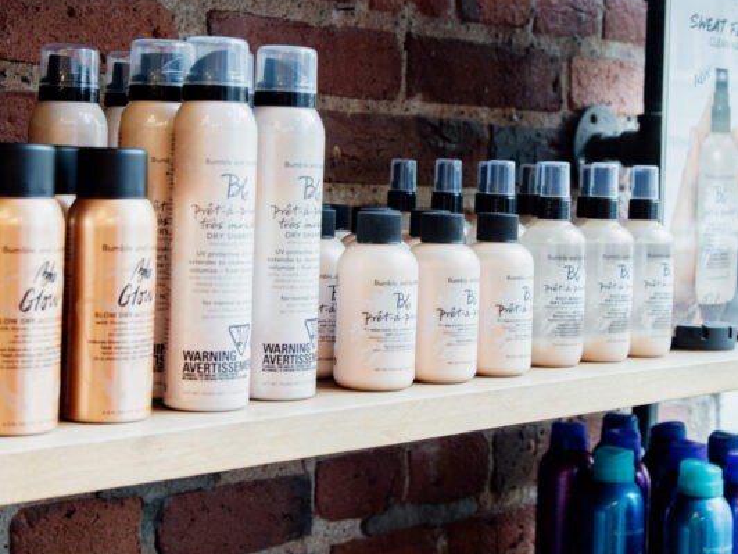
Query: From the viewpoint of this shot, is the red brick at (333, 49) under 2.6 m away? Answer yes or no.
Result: Yes
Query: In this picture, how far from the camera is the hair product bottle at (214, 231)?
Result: About 1.10 m
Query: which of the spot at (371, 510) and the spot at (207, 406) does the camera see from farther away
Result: The spot at (371, 510)
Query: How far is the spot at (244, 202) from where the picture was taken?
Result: About 1.11 m
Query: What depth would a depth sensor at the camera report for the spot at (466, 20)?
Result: About 1.63 m
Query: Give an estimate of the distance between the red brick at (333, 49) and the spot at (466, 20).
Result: About 0.17 m
